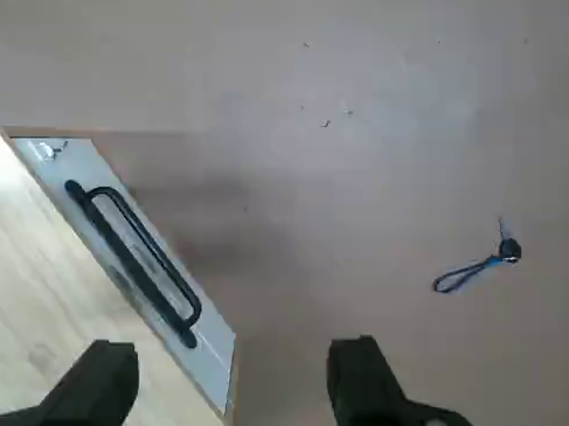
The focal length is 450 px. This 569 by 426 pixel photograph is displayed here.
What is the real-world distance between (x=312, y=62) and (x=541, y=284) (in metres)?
0.43

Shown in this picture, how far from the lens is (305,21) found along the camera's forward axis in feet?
1.85

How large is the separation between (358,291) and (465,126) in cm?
25.7

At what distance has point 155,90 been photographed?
568 millimetres

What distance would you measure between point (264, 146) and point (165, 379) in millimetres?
309

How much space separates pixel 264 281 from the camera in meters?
0.61

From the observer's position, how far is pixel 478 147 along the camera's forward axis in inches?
23.48

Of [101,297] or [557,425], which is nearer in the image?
[101,297]

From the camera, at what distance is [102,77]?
0.56m

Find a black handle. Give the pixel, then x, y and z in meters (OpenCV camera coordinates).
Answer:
[133,265], at (-0.149, 0.052, 0.439)

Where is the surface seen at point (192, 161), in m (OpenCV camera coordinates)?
(-0.121, -0.067, 0.584)

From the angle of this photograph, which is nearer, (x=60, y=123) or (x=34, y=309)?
(x=34, y=309)

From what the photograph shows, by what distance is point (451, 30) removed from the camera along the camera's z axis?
572mm

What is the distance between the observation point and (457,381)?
2.116ft

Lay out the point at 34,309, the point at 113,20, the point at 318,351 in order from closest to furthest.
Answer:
1. the point at 34,309
2. the point at 113,20
3. the point at 318,351

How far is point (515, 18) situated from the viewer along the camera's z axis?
1.880 feet

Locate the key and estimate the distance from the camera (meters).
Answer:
(480, 265), 0.621 meters

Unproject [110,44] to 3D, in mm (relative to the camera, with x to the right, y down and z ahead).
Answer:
(-221, -213, 557)

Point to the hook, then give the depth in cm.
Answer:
(44, 151), 41.8 cm

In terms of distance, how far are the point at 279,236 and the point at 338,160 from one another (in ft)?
0.41
